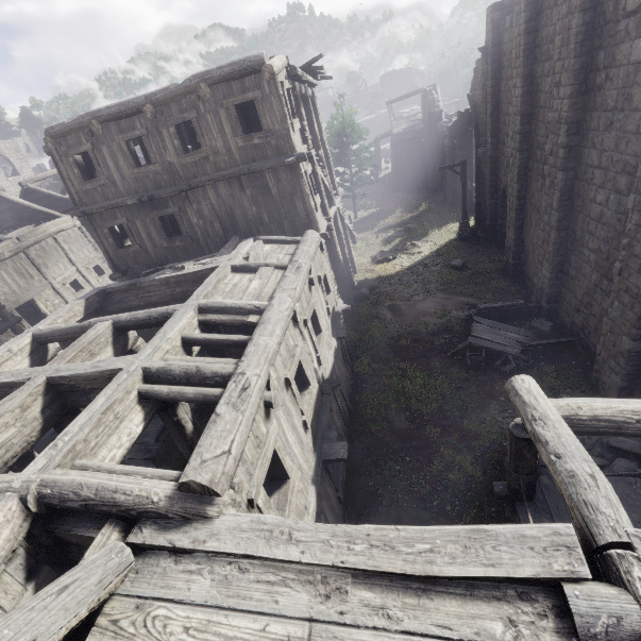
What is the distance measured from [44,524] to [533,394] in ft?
20.6

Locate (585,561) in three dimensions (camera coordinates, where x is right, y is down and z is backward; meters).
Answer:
(2.04, 1.86, -2.61)

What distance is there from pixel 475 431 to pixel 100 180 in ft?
52.5

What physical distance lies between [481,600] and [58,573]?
4.87 meters

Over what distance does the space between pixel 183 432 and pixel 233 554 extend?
3.68m

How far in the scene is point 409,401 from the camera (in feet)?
37.5

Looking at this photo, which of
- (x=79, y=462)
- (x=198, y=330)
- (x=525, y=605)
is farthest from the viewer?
(x=198, y=330)

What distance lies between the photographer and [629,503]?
553 cm

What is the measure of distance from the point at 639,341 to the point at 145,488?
35.8 ft

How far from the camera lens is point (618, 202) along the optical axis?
8964 millimetres

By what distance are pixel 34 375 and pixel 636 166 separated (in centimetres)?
1397

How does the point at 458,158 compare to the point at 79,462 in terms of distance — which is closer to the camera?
the point at 79,462

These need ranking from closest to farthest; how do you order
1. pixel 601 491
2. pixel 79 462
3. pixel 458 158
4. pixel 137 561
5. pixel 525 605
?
pixel 525 605
pixel 601 491
pixel 137 561
pixel 79 462
pixel 458 158

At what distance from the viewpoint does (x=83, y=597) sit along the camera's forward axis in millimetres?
3042

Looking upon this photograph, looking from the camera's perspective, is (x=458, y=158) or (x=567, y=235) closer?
(x=567, y=235)

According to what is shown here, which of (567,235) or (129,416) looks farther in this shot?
(567,235)

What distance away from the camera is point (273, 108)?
11.1 m

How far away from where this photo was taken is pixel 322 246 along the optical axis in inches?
439

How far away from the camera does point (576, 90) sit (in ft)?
32.4

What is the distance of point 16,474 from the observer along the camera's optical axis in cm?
421

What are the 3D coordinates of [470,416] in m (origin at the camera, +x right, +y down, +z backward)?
(4.68, 2.98, -10.60)

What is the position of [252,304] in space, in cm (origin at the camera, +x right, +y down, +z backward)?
(-153, -36, -765)

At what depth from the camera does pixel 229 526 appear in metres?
3.60
